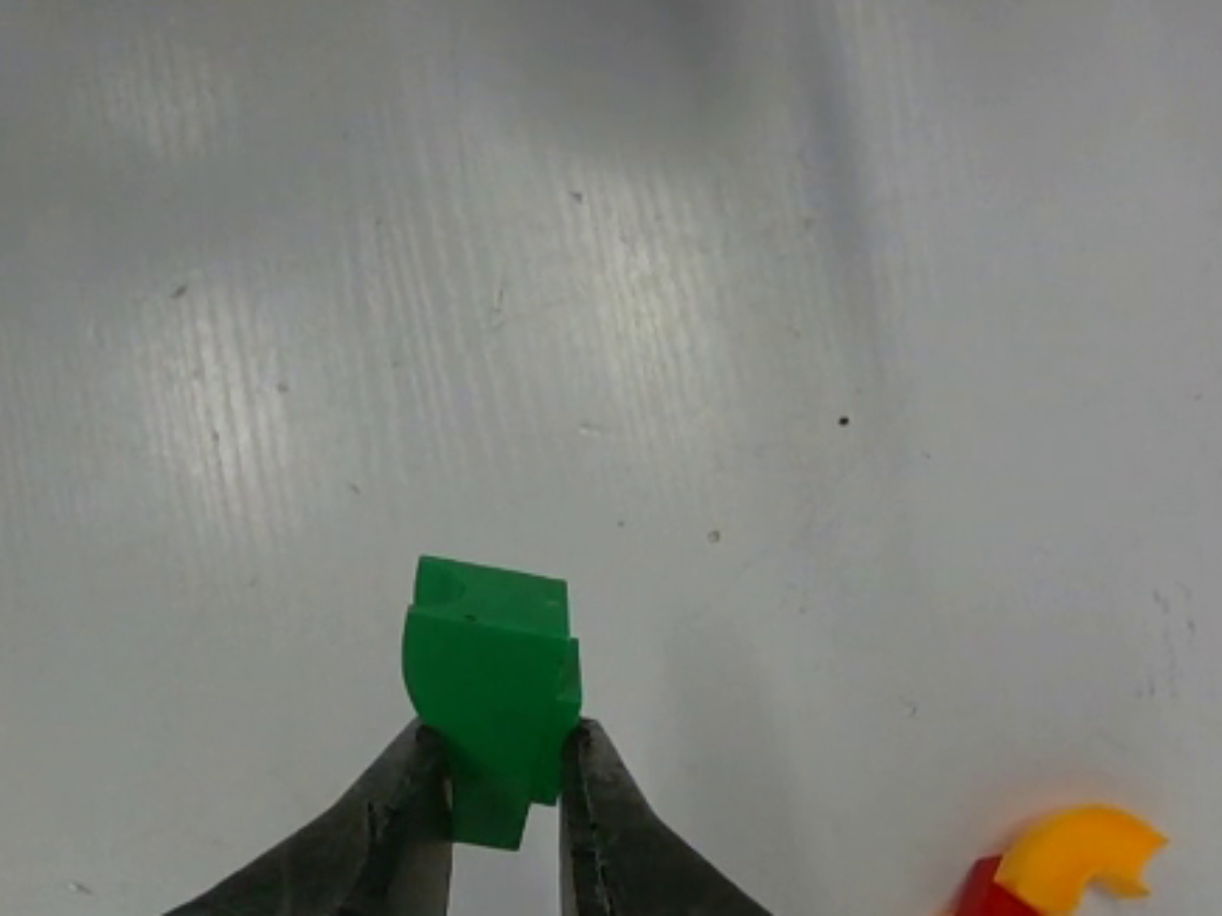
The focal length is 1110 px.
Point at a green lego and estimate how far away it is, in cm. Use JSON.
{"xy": [487, 633], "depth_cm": 13.6}
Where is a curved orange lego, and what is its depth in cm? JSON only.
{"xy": [1094, 844], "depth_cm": 25.9}
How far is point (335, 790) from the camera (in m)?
0.271
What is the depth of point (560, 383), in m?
0.266
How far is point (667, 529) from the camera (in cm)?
26.7
